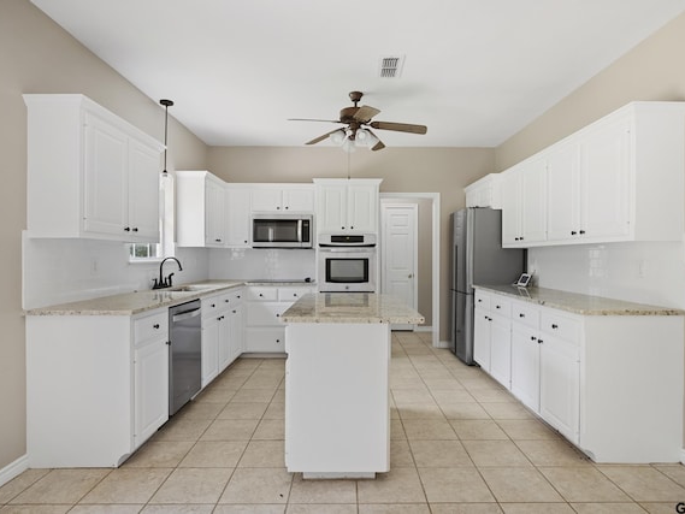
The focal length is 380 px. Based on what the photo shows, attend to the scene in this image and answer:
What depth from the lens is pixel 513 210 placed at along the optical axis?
4.04 meters

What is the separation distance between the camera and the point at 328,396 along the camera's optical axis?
217 cm

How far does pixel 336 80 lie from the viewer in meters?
3.32

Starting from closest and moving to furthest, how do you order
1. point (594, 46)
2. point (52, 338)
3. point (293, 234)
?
point (52, 338) → point (594, 46) → point (293, 234)

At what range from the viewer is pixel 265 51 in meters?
2.87

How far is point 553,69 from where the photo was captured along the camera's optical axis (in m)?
3.09

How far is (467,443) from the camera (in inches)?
103

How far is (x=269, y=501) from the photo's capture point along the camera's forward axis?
2.01 m

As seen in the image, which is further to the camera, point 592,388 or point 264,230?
point 264,230

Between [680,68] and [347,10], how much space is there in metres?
2.13

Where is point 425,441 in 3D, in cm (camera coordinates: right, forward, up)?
(58, 263, -127)

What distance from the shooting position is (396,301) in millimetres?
2764

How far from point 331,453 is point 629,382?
6.12 ft

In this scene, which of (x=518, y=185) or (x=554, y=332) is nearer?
(x=554, y=332)

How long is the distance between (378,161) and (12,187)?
4021mm

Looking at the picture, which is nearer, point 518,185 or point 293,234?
point 518,185

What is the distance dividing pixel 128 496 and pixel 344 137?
2.85 metres

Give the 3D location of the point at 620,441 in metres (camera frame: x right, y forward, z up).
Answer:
(1.72, 2.33, -1.14)

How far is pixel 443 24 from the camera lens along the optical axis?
8.23 feet

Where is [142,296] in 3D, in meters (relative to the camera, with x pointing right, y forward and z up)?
(-1.57, 3.05, -0.31)

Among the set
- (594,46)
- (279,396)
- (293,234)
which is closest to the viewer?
(594,46)

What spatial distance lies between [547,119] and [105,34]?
13.1 ft

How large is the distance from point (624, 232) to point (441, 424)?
184 cm
